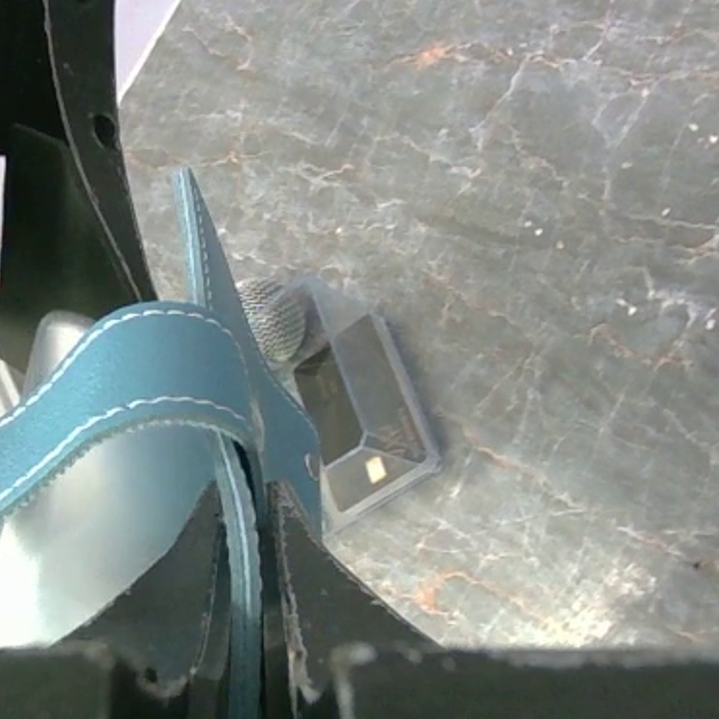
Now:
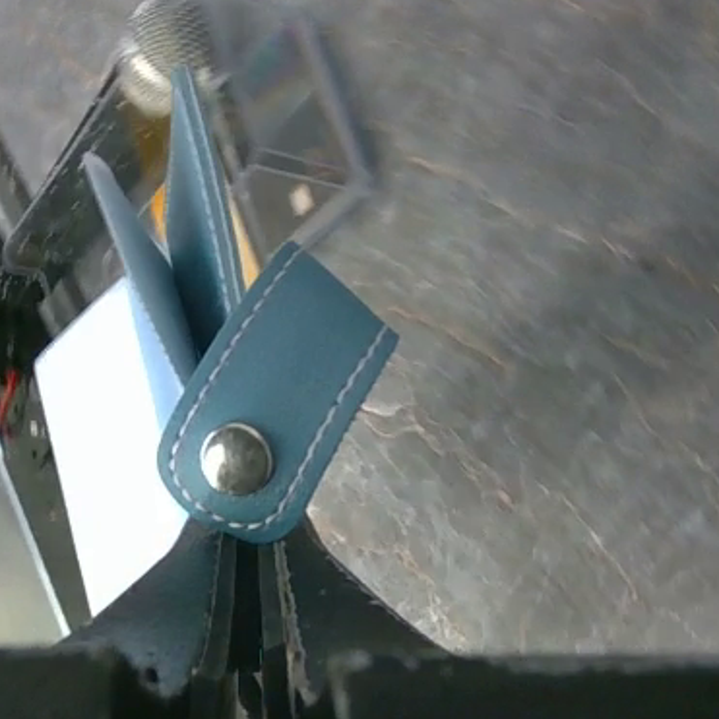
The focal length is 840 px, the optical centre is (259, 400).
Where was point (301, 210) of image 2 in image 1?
[375, 478]
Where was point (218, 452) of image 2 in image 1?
moved
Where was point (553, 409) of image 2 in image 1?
hidden
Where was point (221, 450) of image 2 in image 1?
moved
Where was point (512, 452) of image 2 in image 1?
hidden
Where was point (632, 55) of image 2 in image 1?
[677, 397]
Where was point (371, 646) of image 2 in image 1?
on the gripper
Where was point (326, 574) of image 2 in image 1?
on the gripper
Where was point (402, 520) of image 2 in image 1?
out of view
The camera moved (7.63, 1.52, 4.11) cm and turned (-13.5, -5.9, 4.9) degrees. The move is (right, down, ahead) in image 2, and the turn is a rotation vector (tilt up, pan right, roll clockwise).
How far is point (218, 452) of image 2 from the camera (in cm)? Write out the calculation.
Same point in image 1: it moved, so can't triangulate
Depth ~ 11.2 cm
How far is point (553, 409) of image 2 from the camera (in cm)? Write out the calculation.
Same point in image 1: hidden, so can't triangulate
Depth ~ 27.1 cm
